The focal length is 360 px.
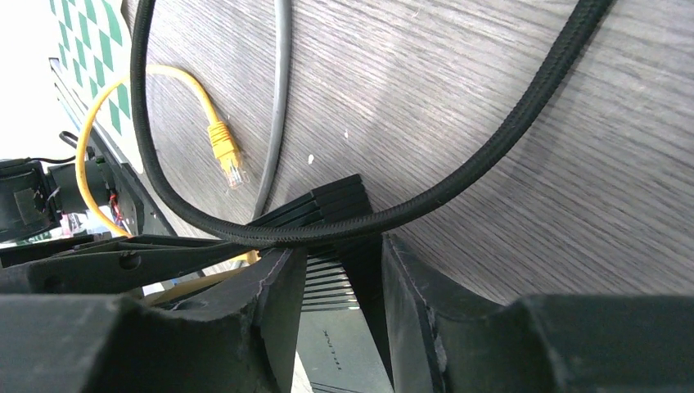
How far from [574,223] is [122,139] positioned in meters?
0.46

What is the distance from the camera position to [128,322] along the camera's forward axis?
3.5 centimetres

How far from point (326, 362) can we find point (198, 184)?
0.19m

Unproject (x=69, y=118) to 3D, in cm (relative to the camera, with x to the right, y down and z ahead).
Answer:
(-49.7, -14.1, 62.2)

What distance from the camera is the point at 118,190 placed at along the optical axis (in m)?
0.45

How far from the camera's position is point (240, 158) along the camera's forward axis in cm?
22.4

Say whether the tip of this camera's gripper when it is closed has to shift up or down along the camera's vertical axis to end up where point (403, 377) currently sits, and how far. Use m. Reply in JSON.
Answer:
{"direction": "down", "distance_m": 0.029}

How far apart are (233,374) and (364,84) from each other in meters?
0.12

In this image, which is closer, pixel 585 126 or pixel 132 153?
pixel 585 126

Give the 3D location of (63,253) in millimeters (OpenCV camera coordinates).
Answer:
(-133, 26, 163)

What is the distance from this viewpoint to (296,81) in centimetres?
17.1

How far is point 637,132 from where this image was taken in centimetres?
8.7

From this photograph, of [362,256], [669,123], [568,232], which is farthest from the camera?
[362,256]

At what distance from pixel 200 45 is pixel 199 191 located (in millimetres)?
116

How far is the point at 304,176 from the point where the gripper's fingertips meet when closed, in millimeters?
50

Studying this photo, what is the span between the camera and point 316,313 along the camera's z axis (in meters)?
0.16

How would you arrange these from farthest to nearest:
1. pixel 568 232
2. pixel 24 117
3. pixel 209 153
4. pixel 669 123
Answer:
pixel 24 117, pixel 209 153, pixel 568 232, pixel 669 123

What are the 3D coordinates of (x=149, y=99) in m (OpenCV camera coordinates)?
(-0.181, -0.089, 0.318)

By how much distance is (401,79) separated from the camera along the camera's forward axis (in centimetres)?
13.0

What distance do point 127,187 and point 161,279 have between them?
0.32 m

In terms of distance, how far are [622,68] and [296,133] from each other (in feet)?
0.44

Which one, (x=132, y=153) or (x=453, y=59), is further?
(x=132, y=153)

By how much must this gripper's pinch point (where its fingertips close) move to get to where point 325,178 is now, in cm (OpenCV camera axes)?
(-0.9, -2.6, 2.5)

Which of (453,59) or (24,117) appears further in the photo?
(24,117)

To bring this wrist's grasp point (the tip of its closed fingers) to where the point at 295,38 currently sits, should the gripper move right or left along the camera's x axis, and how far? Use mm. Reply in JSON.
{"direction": "left", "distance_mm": 22}

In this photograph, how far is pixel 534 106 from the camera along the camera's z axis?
98 millimetres

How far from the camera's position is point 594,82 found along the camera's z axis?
0.09 m
